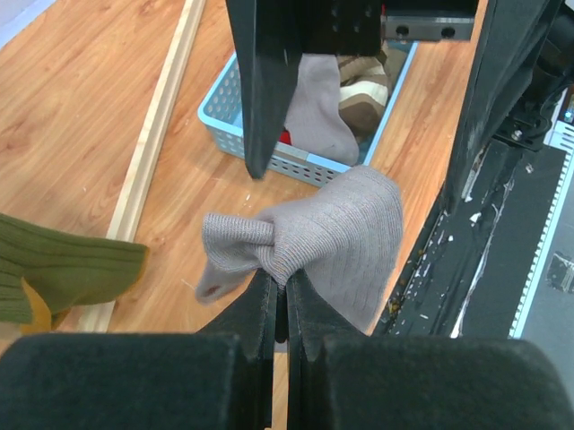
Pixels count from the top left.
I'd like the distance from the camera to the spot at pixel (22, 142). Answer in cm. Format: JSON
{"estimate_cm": 54}

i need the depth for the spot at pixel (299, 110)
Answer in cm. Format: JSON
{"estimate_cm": 48}

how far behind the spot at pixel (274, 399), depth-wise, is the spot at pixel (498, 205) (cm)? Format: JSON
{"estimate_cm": 43}

